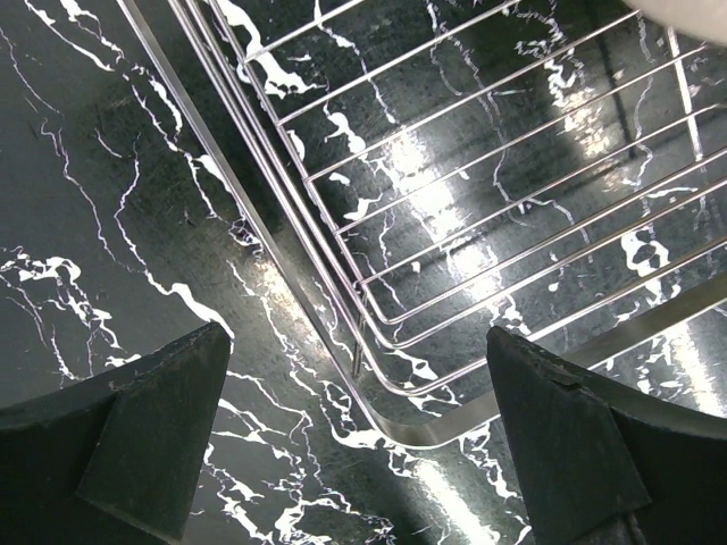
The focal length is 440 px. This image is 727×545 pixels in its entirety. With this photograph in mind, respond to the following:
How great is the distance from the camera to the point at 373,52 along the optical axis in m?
0.227

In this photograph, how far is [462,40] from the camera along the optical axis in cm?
23.1

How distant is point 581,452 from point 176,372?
3.60 inches

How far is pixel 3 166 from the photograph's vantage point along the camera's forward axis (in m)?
0.221

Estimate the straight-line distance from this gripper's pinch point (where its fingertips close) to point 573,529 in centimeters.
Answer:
8.1

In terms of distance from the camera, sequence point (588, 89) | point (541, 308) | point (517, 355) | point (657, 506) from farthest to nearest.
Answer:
1. point (541, 308)
2. point (588, 89)
3. point (517, 355)
4. point (657, 506)

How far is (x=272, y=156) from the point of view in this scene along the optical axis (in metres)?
0.236

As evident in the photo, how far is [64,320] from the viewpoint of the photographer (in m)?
0.247

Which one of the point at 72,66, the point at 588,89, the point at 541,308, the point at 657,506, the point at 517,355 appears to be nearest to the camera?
the point at 657,506

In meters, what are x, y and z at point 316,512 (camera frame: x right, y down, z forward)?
(-0.034, 0.165, 0.307)

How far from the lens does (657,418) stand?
7.4 centimetres

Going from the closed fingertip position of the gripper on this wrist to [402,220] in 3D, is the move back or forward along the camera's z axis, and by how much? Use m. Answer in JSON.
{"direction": "forward", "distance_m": 0.105}

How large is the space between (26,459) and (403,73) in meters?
0.227

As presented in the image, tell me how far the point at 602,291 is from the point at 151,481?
0.277m

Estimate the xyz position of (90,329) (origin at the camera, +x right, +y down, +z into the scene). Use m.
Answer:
(-0.157, 0.030, 0.250)

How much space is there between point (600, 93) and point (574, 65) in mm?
23

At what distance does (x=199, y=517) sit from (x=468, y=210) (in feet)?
0.877

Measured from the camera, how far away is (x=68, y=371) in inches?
10.07

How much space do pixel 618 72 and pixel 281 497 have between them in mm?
336

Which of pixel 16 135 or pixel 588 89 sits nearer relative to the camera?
pixel 16 135

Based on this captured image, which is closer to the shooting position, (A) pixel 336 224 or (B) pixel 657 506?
(B) pixel 657 506

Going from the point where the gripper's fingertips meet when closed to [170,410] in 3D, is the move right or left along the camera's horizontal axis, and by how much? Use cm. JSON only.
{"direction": "left", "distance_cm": 4.4}

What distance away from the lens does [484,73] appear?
23.7cm

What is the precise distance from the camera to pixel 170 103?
0.729ft

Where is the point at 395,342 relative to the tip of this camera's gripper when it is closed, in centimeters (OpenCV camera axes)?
(2.1, 2.2, 12.7)

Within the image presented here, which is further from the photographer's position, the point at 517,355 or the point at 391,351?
the point at 391,351

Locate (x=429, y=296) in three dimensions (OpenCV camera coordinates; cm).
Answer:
(3.9, 1.2, 27.0)
